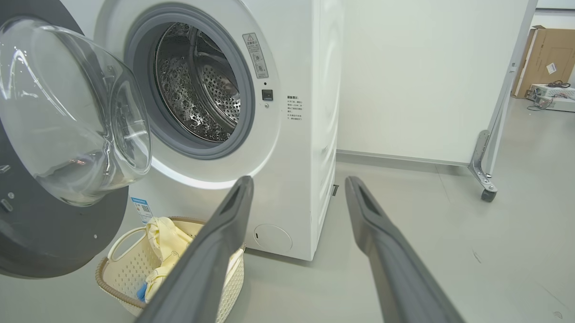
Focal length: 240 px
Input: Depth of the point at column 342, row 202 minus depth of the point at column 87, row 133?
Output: 57.5 cm farther.
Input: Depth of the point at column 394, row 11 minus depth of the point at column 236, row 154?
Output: 30.0 cm farther.
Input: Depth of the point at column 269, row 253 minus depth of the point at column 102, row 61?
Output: 30.4 cm farther.
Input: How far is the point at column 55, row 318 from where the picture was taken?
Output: 53.0 cm from the camera.
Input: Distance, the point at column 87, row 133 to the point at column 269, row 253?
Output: I'd say 53.8 cm.
